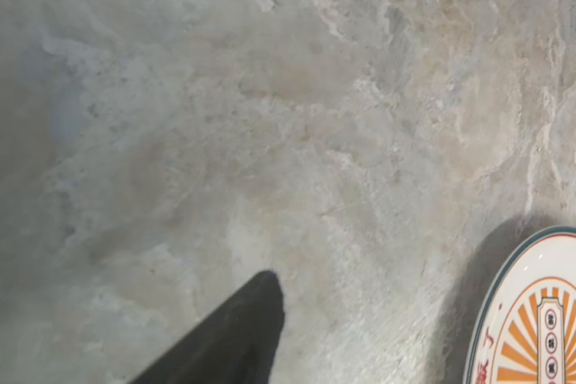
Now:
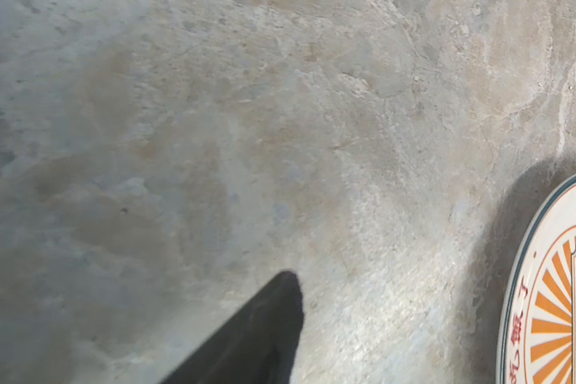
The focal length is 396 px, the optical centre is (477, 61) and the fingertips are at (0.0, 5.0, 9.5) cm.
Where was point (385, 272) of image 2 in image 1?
[363, 323]
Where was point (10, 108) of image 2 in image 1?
[74, 192]
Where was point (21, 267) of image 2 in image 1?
[74, 318]
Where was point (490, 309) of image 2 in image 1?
[459, 358]
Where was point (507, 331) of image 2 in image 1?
[471, 377]
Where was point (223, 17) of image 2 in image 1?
[235, 109]
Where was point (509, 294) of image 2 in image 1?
[473, 343]
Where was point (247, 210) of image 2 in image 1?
[248, 269]
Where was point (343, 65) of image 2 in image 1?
[332, 142]
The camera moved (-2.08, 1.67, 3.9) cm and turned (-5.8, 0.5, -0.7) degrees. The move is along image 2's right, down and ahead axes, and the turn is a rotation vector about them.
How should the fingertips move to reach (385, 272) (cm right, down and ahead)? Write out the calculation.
Match in image 1: (363, 323)
Lens distortion: small
With the camera's turn undone = (363, 323) rotated by (5.8, -0.5, 0.7) degrees = (363, 268)
Disparity in x = 363 - 385 = -22 px
Pixels from centre = 363 - 477 = -114 px
Depth = (focal length · move right - pixels from centre · move ahead) / disparity = (396 · (-2.08) - (-114) · 3.9) / (-22) = (-823.68 - (-444.6)) / (-22) = -379.08 / (-22) = 17.2 cm
Right of the camera ≈ -4.0 cm
Down from the camera ≈ 8.6 cm
From the fingertips = (right, down, depth) - fingertips = (-4.0, 8.6, 17.2) - (0.0, 5.0, 9.5) = (-4.0, 3.6, 7.7) cm
Between the fingers? no
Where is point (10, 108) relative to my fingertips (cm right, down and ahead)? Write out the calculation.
Match in image 1: (74, 192)
Lens distortion: small
With the camera's turn undone = (74, 192) rotated by (5.8, -0.5, 0.7) degrees = (77, 145)
Disparity in x = 77 - 10 = 67 px
Pixels from centre = 77 - 477 = -400 px
Depth = (focal length · move right - pixels from centre · move ahead) / disparity = (396 · (-2.08) - (-400) · 3.9) / 67 = (-823.68 - (-1560)) / 67 = 736.32 / 67 = 11.0 cm
Right of the camera = (x - centre x) · depth / focal length = (10 - 477) · 11.0 / 396 = -13.0 cm
Down from the camera = (y - centre y) · depth / focal length = (108 - 61) · 11.0 / 396 = 1.3 cm
From the fingertips = (right, down, depth) - fingertips = (-13.0, 1.3, 11.0) - (0.0, 5.0, 9.5) = (-13.0, -3.7, 1.5) cm
Between the fingers? no
